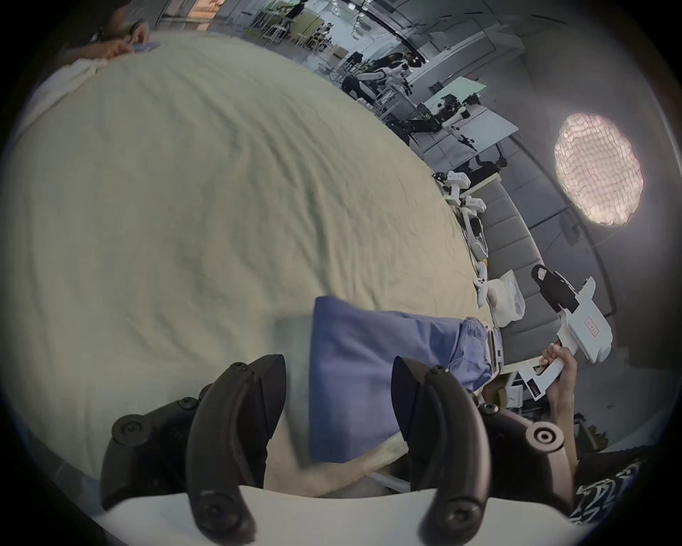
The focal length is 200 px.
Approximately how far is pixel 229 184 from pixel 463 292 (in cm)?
59.7

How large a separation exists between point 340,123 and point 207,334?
0.510 metres

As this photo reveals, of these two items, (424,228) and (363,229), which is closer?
(363,229)

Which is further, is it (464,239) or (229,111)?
(464,239)

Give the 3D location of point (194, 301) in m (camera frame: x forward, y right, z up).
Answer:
(0.110, -0.098, -0.018)

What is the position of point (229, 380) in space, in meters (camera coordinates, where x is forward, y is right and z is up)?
(0.070, -0.048, -0.046)

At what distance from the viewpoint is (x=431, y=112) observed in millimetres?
2080

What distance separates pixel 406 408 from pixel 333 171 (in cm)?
30.6

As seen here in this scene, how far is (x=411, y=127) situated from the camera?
6.962 feet

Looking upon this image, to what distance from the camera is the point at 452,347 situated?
0.906 feet

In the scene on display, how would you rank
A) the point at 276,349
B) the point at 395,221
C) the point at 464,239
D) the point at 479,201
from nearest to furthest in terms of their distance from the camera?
the point at 276,349 < the point at 395,221 < the point at 464,239 < the point at 479,201

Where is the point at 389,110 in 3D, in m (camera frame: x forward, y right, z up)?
(2.921, 0.905, 3.074)

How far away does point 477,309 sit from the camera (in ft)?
1.898

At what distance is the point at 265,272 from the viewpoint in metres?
0.155

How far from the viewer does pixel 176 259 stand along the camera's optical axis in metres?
0.109

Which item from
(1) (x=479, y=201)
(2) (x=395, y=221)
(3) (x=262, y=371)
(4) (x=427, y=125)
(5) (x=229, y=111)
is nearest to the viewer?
(3) (x=262, y=371)

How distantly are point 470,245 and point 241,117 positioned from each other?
3.290ft

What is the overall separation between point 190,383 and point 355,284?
18.1 cm

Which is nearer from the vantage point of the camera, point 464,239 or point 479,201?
point 464,239

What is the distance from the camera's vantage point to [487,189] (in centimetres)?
105.4

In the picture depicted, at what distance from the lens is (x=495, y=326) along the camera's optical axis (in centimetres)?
75.6

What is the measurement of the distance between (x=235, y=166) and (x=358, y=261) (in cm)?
17.6

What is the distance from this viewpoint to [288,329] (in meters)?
0.150
